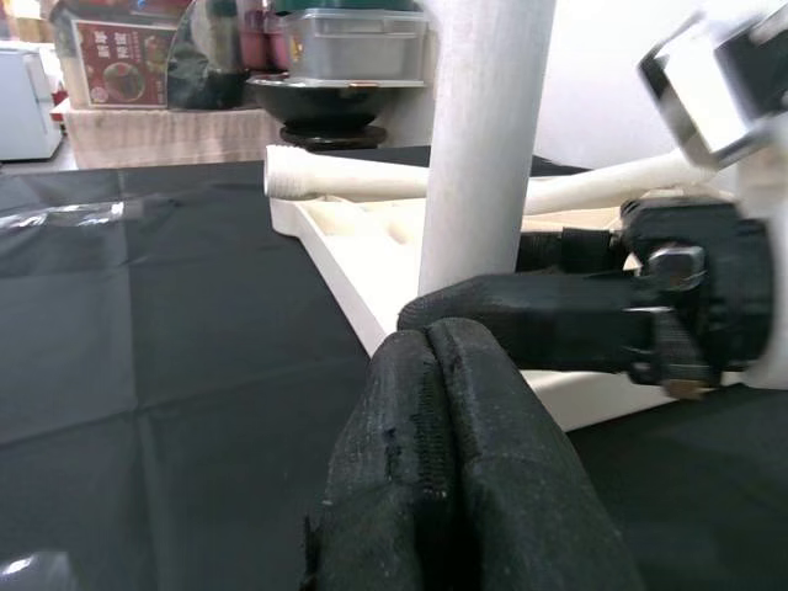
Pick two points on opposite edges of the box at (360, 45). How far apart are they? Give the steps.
Actual size ≈ 27.1 cm
Opposite edges: (287, 44), (422, 46)
Size in the image = sqrt((422 - 287)^2 + (46 - 44)^2) = 135 px
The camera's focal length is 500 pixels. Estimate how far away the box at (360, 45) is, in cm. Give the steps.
Distance = focal length * actual size / size in the image = 500 * 27.1 / 135 = 100.4 cm
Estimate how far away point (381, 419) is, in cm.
6.6
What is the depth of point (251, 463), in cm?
21.5
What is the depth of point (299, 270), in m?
0.386
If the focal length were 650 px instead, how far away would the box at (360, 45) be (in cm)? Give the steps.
Distance = focal length * actual size / size in the image = 650 * 27.1 / 135 = 130.5 cm
